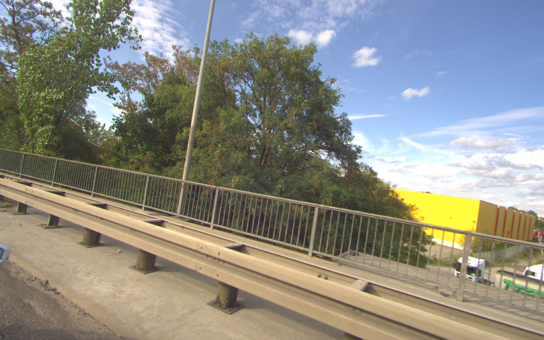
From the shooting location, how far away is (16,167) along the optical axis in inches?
452

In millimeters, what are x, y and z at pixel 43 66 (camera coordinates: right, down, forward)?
(-8615, -4003, 10469)

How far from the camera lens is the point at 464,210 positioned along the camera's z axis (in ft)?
251

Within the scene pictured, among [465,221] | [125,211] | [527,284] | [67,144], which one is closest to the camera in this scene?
[125,211]

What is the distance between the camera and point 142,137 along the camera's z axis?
1332 cm

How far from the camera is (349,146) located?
14085 millimetres

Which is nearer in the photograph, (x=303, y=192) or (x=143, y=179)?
(x=143, y=179)

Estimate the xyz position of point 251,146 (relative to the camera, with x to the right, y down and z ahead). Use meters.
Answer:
(-0.69, -0.94, 8.84)

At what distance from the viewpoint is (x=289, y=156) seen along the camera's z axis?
10547 mm

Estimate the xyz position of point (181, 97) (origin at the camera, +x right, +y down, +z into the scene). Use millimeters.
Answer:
(-3542, -2965, 10824)

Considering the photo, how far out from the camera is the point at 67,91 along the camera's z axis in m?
12.5

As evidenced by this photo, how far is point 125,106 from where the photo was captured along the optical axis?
17056 mm

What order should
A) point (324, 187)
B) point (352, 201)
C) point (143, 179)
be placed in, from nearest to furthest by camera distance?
1. point (143, 179)
2. point (324, 187)
3. point (352, 201)

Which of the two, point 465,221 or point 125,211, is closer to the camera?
point 125,211

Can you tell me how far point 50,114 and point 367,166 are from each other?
1536 centimetres

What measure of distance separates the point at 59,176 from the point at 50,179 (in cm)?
72

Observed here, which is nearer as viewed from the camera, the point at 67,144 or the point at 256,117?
the point at 256,117

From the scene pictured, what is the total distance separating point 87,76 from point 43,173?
4094mm

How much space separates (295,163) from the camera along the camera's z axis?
11.4m

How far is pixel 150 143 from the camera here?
1370 cm

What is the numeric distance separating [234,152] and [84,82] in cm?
829

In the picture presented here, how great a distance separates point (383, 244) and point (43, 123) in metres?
15.6

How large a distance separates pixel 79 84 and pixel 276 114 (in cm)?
855
